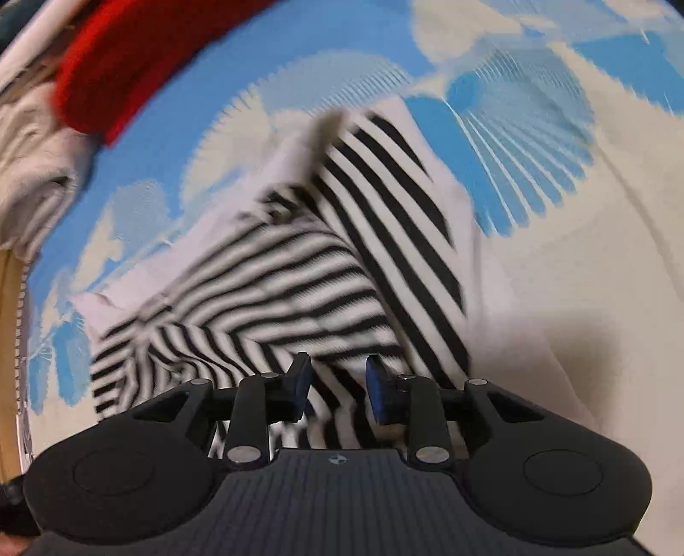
- Check if point (349,533) is closer to camera than point (505,274). (Y/N)
- Y
- Please verify whether the lens is less than 80 centimetres from point (263,86). (Y/N)
- Y
- How much farther from the viewer is point (250,43) than point (379,62)? In centimeters, please. Answer in a sentence.
- Depth-wise, point (250,43) exceeds point (379,62) by 12.8 centimetres.
- How far does point (243,90) lie from the point of view of this shot? In centimeters, please. Answer in a sentence.
- In this image, the depth of point (243,90) is roughly 35.6 centimetres.
- Quick one: depth of point (266,62)? In centimeters, please. Answer in a sentence.
- The distance from the camera to point (266,62) is 35.6 centimetres.
